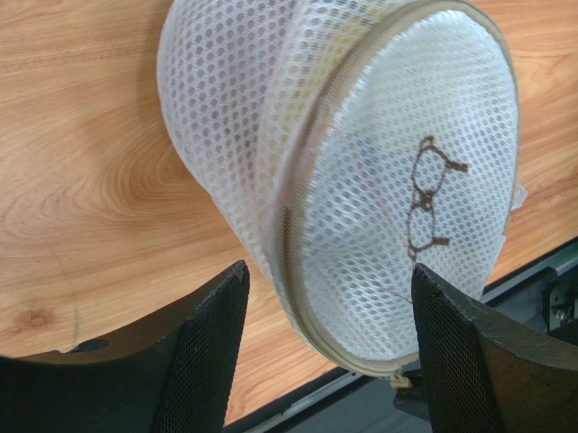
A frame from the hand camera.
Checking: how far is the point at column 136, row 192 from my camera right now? 8.4 in
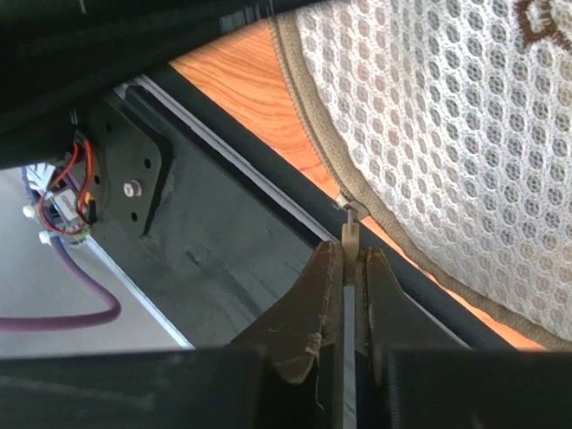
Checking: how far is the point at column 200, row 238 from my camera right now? 13.1 in
